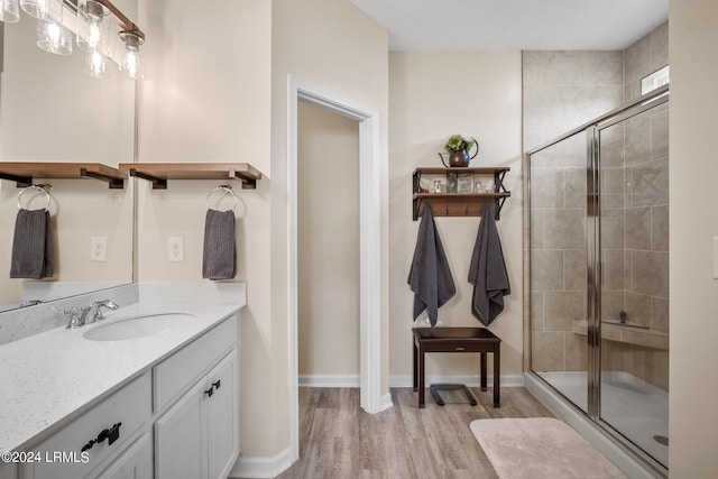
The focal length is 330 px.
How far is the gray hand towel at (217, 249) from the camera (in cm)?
162.9
